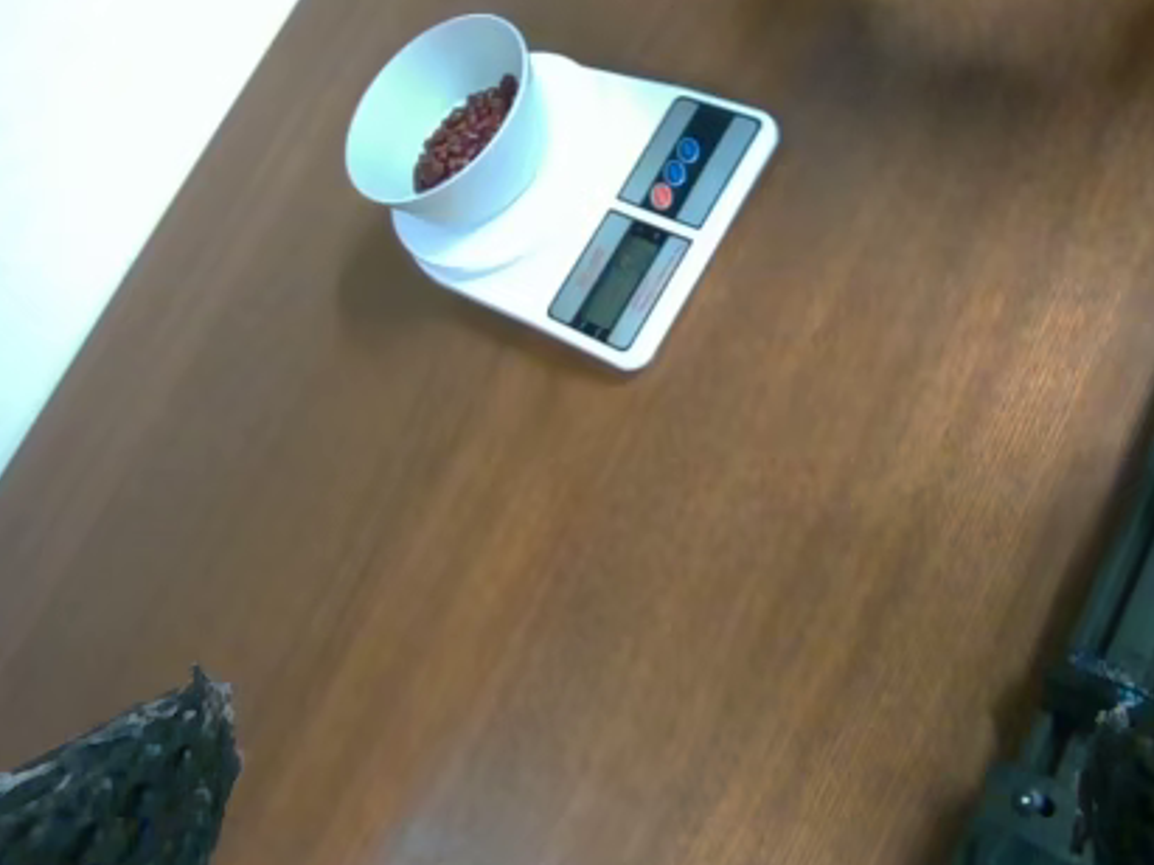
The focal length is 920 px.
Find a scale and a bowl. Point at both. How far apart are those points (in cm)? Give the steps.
Scale: at (588, 259), depth ≈ 48.1 cm
Bowl: at (467, 49), depth ≈ 51.2 cm
Difference in the image plane ≈ 14.4 cm
Depth difference = 51.2 - 48.1 = 3.1 cm
Distance = √(difference in the image plane² + depth difference²) = √(14.4² + 3.1²) = 14.7 cm
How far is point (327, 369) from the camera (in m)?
0.579
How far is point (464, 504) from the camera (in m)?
0.486
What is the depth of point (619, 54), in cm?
56.5
